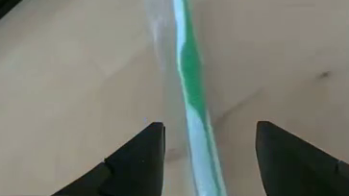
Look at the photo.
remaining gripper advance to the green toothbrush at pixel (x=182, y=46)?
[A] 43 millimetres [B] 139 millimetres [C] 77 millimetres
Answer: A
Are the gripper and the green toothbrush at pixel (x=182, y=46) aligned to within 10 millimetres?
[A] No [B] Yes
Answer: A
